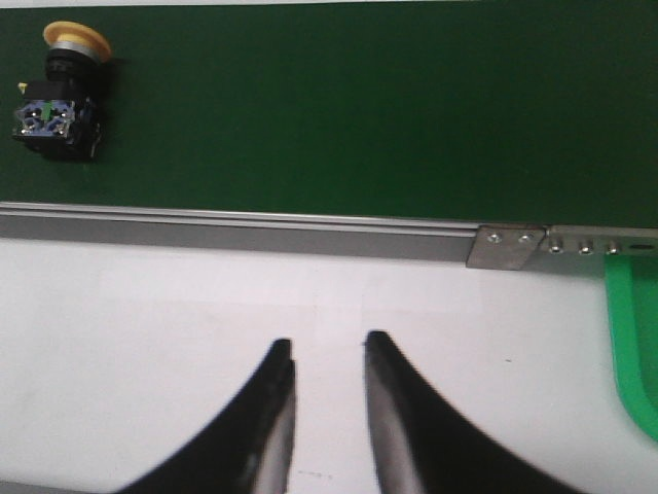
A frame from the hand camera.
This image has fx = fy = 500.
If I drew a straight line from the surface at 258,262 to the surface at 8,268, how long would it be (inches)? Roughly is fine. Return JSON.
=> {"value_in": 7}
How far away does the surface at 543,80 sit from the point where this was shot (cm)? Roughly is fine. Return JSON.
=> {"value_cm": 30}
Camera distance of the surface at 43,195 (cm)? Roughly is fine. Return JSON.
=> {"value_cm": 31}
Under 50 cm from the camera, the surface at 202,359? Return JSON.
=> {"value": true}
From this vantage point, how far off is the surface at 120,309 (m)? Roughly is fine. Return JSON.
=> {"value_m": 0.35}
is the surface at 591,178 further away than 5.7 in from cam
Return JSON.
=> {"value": true}
